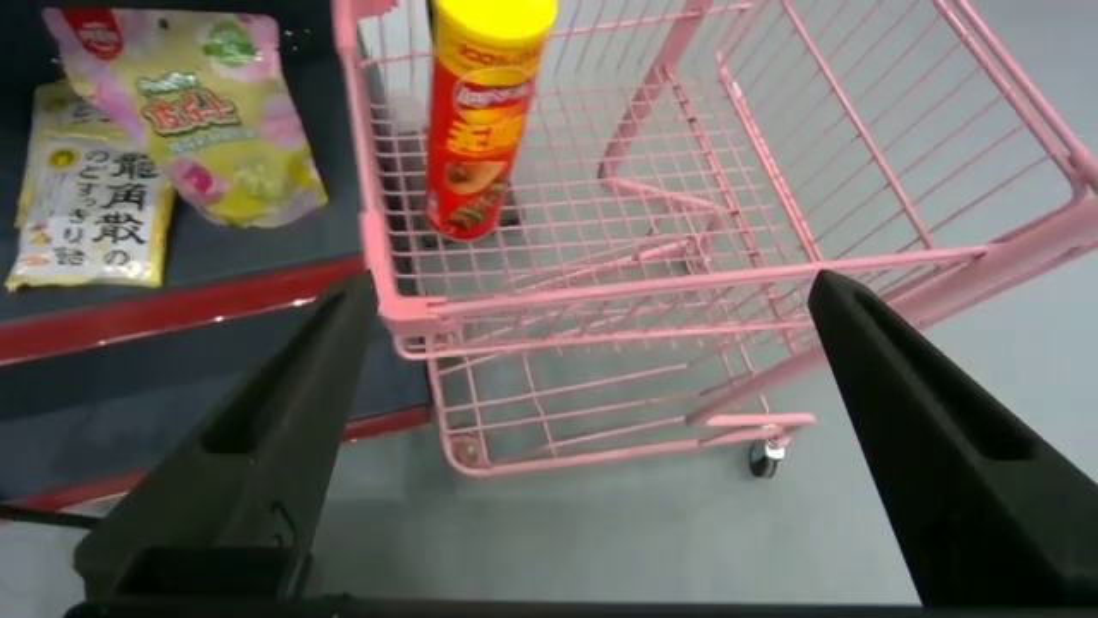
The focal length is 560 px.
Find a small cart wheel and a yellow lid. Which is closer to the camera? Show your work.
Small cart wheel: pixel (760, 462), depth ~ 99.6 cm
Yellow lid: pixel (508, 24), depth ~ 30.2 cm
Comparison: 30.2 < 99.6
Answer: yellow lid
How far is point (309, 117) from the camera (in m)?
0.64
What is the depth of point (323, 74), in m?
0.67
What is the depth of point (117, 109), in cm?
47.2
